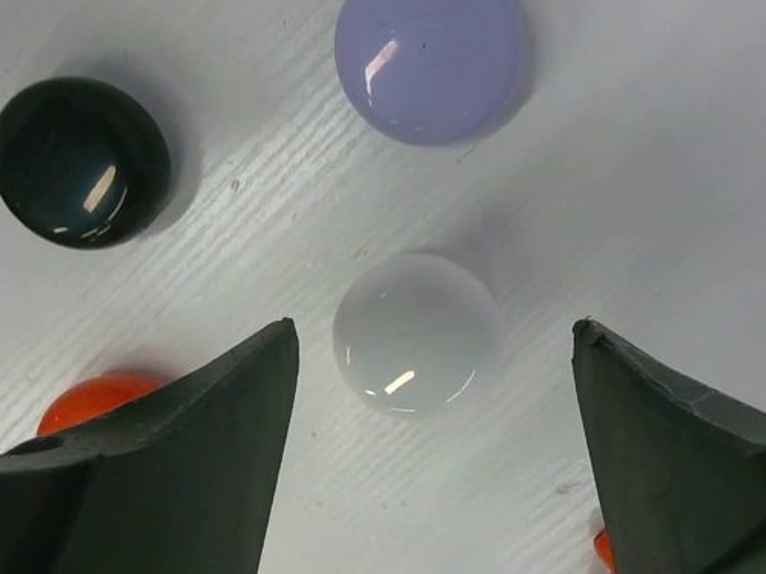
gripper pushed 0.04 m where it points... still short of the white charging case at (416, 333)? No.
